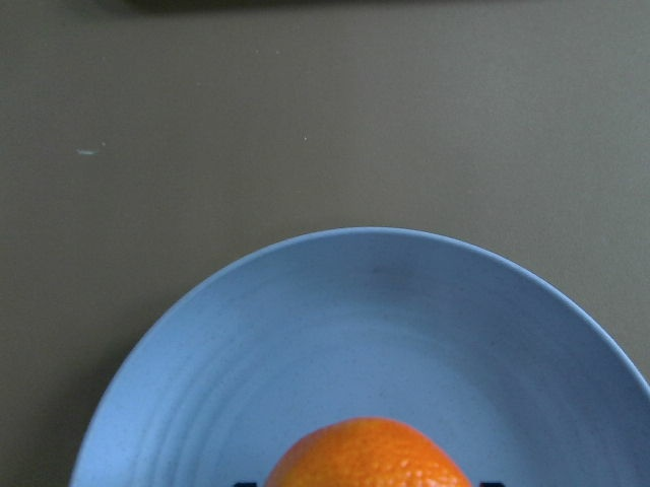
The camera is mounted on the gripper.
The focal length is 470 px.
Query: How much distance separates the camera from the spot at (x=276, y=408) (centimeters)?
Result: 20.3 centimeters
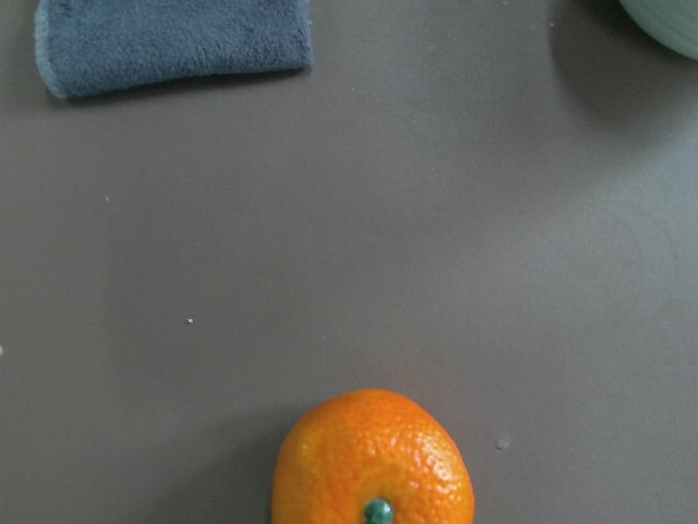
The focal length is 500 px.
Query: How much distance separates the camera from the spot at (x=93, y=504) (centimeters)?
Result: 20.8 centimeters
